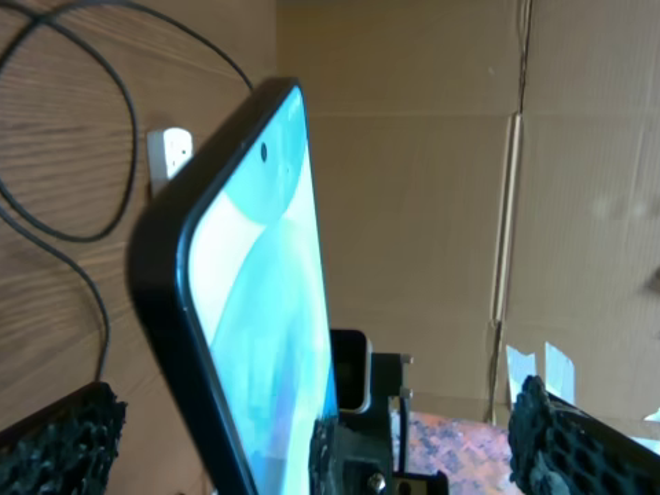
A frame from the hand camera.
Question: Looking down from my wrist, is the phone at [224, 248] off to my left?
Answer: Yep.

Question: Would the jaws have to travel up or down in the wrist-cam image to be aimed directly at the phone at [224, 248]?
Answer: up

